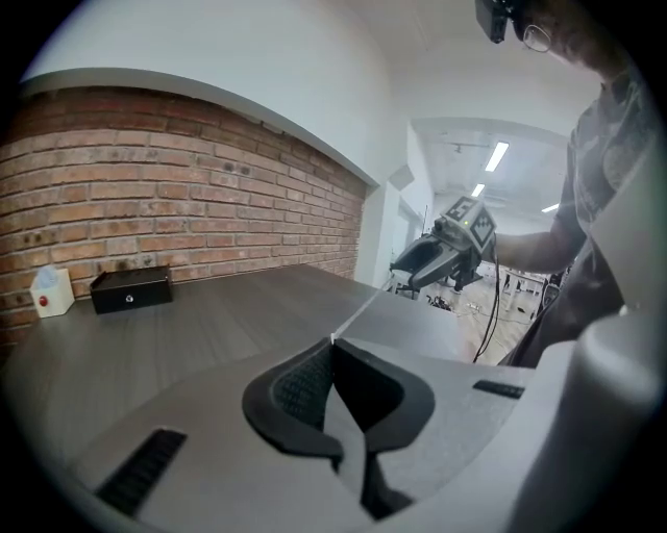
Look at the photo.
Question: What's the distance from my viewpoint to the spot at pixel (334, 199), in cm? No need to be exact. Just the number.
Answer: 104

Question: What's the distance from my viewpoint to the spot at pixel (402, 184), in cm? No need to be exact. Just the number.
Answer: 140

Question: What's the distance from my viewpoint to the spot at pixel (265, 318), in cm? No need to be exact. Just the number.
Answer: 37

Question: What's the distance from my viewpoint to the spot at pixel (453, 261), in cm? No need to be exact. Just the number.
Answer: 22

Question: What's the distance from my viewpoint to the spot at pixel (219, 338), in cm? No need to be exact. Just the number.
Answer: 27

Question: What's the distance from my viewpoint to the spot at pixel (248, 167), in cm? No need to be exact. Just the number.
Answer: 56

Question: Work out how far the spot at pixel (427, 324) is from the camera's viewpoint. Use cm. No need to be exact. Just the number.
Answer: 42

Question: The spot at pixel (248, 167) is how far from the spot at pixel (402, 184), in cm? No need to be exact. Just the number.
Answer: 142

